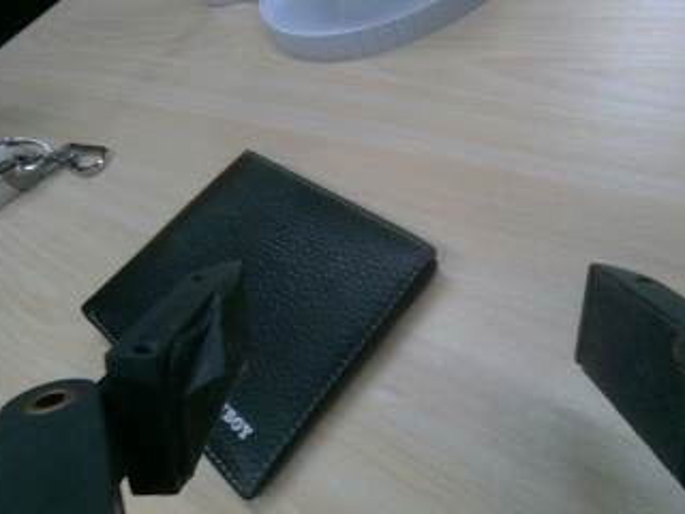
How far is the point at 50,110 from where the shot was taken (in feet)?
1.30

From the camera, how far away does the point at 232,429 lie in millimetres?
163

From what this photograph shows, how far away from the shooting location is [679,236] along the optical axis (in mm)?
142

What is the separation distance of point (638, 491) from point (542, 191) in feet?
0.33

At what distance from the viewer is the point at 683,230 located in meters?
0.14

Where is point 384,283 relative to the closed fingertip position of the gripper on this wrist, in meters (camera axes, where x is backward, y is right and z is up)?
(-0.055, 0.000, -0.003)

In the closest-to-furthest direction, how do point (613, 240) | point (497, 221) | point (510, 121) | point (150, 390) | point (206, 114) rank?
point (150, 390), point (613, 240), point (497, 221), point (510, 121), point (206, 114)

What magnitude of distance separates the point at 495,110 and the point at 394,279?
93mm

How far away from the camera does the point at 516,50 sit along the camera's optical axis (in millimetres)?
214

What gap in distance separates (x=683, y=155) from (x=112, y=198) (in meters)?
0.29

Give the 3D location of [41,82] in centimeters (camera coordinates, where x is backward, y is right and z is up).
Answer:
(-43.8, -27.3, 15.9)

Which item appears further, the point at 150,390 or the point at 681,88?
the point at 681,88

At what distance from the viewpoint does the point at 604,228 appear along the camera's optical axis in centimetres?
15.4

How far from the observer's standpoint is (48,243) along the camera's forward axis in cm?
29.1

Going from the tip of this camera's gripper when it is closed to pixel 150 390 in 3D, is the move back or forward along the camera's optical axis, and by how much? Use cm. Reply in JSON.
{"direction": "back", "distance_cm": 4.6}

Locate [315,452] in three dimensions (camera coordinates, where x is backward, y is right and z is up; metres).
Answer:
(-0.156, -0.009, -0.065)

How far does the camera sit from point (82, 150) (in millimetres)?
328

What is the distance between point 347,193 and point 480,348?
0.09m

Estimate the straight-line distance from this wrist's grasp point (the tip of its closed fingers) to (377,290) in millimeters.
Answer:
55

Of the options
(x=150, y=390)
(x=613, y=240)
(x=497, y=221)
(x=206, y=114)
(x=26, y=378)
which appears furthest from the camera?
(x=206, y=114)

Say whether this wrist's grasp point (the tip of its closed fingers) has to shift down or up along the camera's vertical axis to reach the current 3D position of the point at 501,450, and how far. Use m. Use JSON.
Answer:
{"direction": "down", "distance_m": 0.050}

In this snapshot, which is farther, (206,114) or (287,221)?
(206,114)

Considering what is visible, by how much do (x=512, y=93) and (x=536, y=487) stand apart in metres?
0.16

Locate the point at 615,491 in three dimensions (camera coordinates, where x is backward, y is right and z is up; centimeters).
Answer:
(-11.7, 7.1, -6.1)

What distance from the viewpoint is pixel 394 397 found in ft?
0.51

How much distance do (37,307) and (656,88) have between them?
31.4cm

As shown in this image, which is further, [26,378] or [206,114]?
[206,114]
